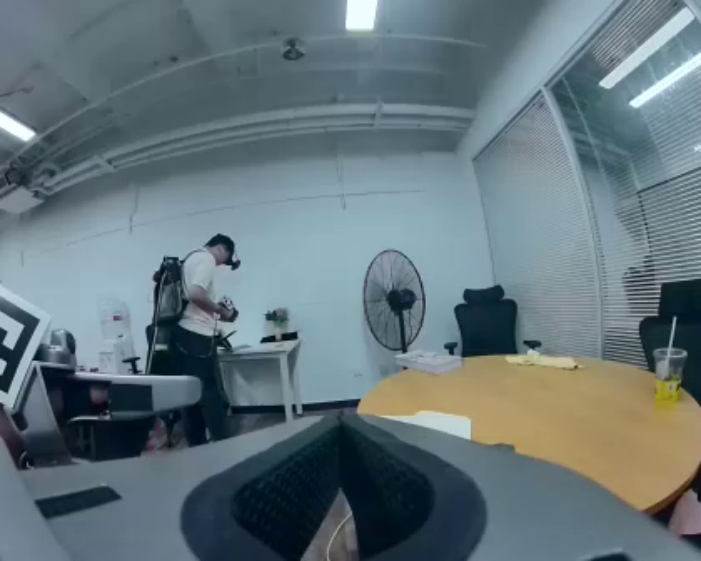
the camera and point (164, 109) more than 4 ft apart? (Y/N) Y
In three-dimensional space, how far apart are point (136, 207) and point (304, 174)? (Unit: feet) 6.7
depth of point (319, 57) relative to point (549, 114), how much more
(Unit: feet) 2.2
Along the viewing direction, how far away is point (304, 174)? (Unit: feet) 8.2
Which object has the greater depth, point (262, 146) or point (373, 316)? point (262, 146)
